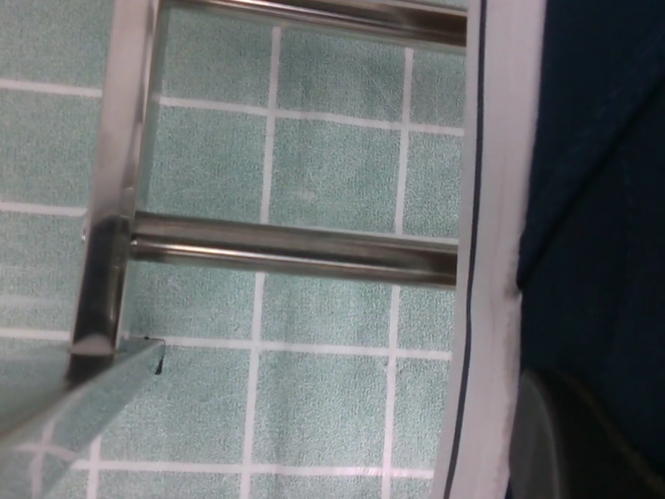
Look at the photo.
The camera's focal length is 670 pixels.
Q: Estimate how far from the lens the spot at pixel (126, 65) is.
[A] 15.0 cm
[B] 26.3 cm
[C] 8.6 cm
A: [A] 15.0 cm
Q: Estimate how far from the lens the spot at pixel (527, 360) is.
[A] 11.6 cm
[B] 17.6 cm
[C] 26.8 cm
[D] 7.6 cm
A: [A] 11.6 cm
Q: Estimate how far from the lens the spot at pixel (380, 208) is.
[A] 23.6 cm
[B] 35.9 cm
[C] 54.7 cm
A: [A] 23.6 cm
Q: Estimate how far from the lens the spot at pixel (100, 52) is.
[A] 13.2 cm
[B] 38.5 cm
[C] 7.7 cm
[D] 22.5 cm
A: [D] 22.5 cm
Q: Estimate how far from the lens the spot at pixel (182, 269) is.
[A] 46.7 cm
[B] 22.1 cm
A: [B] 22.1 cm
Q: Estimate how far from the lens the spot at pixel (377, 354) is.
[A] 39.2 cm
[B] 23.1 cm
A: [B] 23.1 cm
